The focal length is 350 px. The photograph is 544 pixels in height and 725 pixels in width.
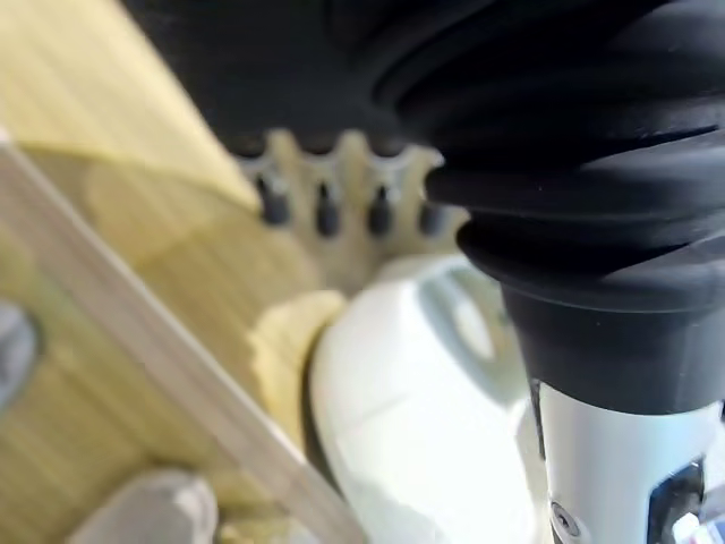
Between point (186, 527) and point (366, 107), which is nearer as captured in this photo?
point (366, 107)

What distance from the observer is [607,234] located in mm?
64

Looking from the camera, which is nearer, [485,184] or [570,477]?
[485,184]

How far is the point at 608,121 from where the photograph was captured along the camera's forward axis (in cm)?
5.4

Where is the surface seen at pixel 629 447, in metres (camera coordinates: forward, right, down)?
(0.088, 0.064, 0.038)

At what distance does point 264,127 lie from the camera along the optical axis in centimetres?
9.7

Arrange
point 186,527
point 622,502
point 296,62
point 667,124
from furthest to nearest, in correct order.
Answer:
point 186,527 > point 622,502 > point 296,62 > point 667,124

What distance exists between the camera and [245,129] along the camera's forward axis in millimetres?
99

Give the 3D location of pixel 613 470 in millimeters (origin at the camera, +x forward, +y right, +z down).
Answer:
(96, 65, 48)

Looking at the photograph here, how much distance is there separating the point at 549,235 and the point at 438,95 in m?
0.034

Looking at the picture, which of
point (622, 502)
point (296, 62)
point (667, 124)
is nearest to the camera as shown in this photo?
point (667, 124)

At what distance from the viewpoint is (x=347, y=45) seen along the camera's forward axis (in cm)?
6.6

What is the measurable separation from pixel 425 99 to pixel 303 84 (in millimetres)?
28

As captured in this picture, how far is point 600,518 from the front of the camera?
0.105 meters

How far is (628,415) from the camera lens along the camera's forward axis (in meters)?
0.084

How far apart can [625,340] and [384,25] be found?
0.250 feet

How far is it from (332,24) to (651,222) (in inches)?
2.52

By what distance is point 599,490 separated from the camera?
10.1 cm

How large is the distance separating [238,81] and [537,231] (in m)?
0.073

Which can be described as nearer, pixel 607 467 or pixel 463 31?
pixel 463 31

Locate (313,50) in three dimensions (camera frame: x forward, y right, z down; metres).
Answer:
(0.068, -0.011, -0.046)

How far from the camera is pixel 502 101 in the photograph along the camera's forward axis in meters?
0.061

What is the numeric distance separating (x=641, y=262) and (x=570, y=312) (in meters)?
0.019
